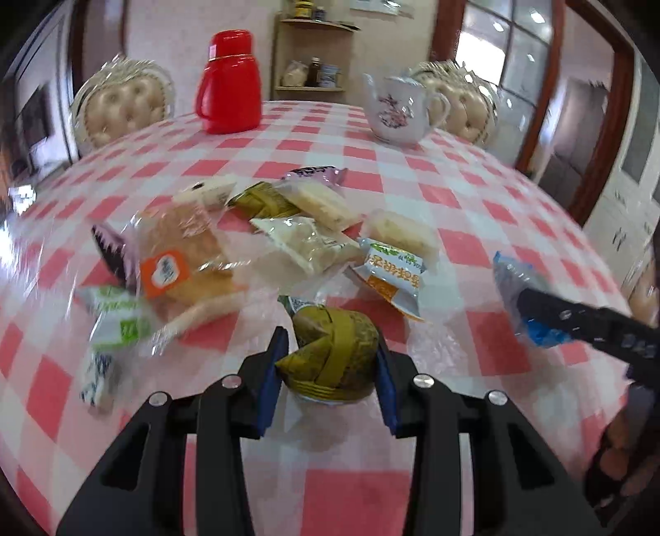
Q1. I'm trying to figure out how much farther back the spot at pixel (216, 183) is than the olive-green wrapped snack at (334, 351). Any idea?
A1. 0.119m.

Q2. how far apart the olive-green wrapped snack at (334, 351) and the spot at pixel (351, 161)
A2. 0.336m.

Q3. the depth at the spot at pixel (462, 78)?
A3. 0.868m.

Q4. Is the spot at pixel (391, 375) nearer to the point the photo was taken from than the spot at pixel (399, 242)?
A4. Yes.

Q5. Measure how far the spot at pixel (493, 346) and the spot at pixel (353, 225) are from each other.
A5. 0.164m.

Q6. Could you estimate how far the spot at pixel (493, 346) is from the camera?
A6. 0.157m.

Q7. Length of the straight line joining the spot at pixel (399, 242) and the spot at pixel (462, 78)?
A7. 1.302m.

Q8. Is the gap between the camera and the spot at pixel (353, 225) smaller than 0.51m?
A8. Yes.

